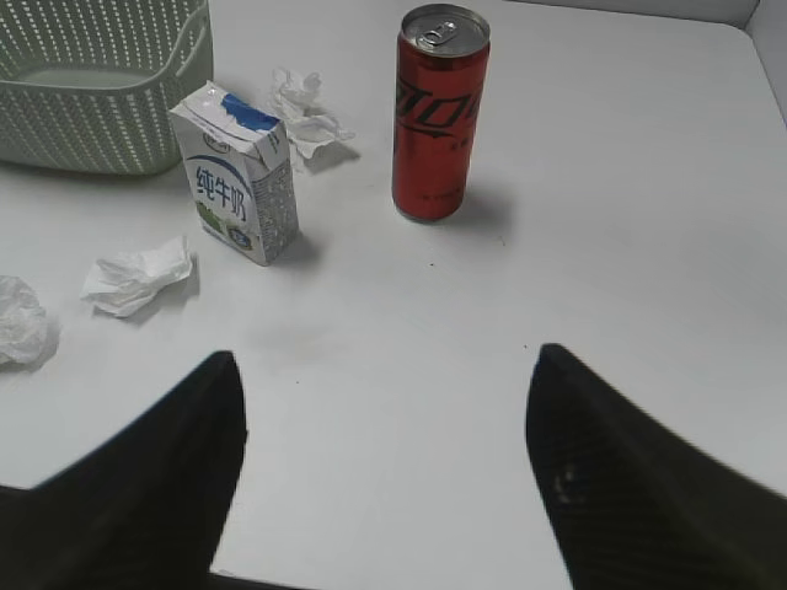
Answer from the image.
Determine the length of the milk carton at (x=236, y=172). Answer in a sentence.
I'd guess 121 millimeters.
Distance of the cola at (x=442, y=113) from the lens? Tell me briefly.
378 millimeters, roughly.
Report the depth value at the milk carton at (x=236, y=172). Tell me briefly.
About 369 millimeters.
